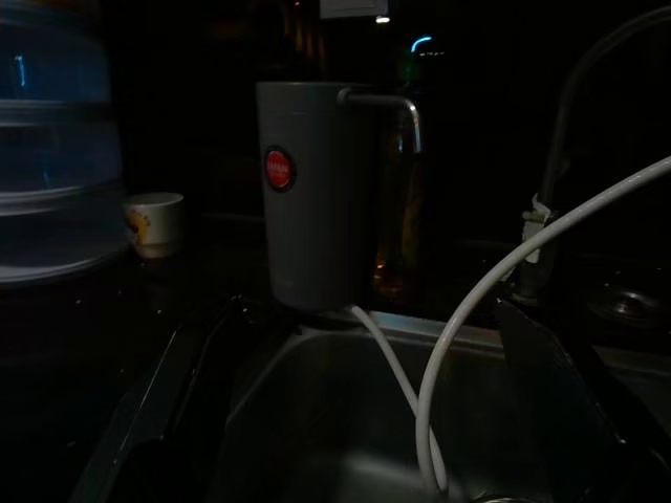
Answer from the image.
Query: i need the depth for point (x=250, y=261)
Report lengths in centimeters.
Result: 60.0 cm.
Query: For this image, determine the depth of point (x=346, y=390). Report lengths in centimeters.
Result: 48.3 cm.
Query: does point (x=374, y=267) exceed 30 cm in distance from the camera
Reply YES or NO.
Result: YES.
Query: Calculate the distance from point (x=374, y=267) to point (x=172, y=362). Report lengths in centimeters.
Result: 44.6 cm.
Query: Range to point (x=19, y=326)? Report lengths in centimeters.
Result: 43.5 cm.
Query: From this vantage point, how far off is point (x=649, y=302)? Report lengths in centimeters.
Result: 45.8 cm.
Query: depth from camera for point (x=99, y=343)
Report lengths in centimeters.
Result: 41.2 cm.
